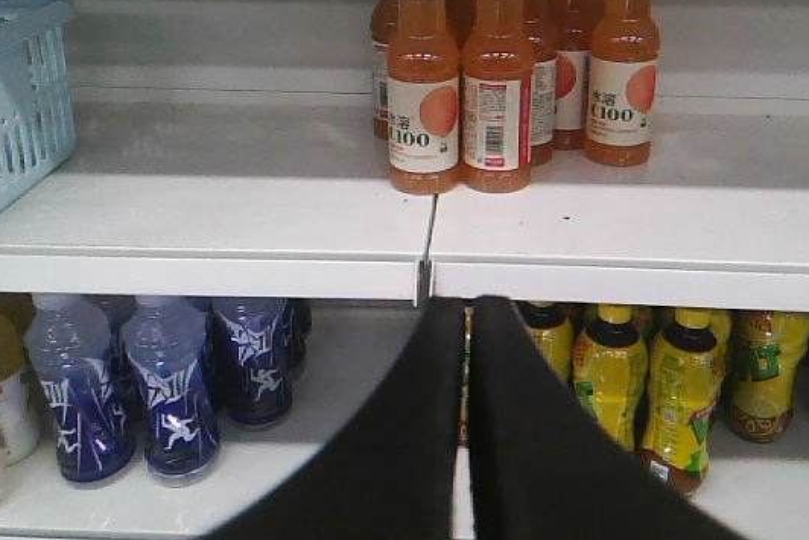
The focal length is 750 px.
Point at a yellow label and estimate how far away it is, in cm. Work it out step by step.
Position in the image: (685, 384)
Opposite edges: (652, 400), (712, 408)
Apparent size = √((712 - 652)² + (408 - 400)²) = 61 px
True size ≈ 5.2 cm
Depth = focal length × true size / apparent size = 750 × 5.2 / 61 = 63.9 cm
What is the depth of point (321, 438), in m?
0.797
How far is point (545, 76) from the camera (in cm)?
68.3
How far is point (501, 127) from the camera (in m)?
0.642
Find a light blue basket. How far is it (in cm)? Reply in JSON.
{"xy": [29, 117], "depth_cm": 64.4}
